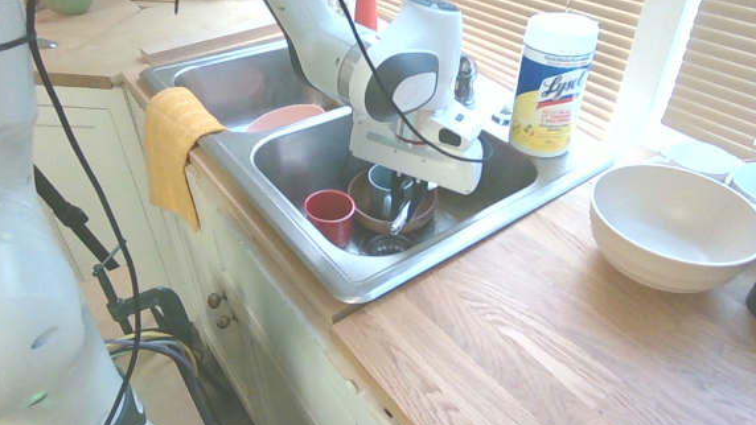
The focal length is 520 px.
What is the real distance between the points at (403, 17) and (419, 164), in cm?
21.8
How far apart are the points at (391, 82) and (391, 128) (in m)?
0.143
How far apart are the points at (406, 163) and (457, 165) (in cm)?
7.9
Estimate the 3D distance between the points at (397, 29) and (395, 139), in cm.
18.7
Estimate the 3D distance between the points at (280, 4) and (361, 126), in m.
0.236
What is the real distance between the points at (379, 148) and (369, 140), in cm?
1.9
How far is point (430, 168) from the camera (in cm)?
73.6
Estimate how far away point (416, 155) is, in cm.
73.6
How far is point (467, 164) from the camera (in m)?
0.695
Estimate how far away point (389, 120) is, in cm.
60.7
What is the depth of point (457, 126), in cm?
68.3
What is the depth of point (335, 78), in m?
0.602
